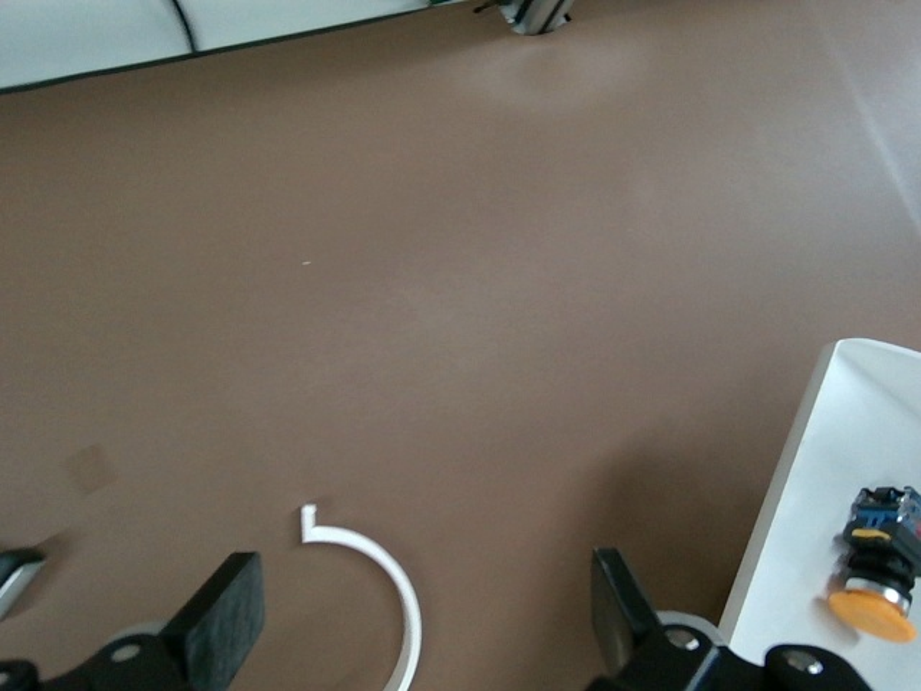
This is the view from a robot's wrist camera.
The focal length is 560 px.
**Sideways adjustment for the drawer near (820, 520) in m? No need to be exact.**
right by 0.25

**How far apart sideways are the gripper tips and the button near (878, 563), and in what direction in m? No need to be exact.**
right by 0.28

**Tell me how much farther the gripper must advance to line up with the button near (878, 563). I need it in m. No need to be exact.**
0.19

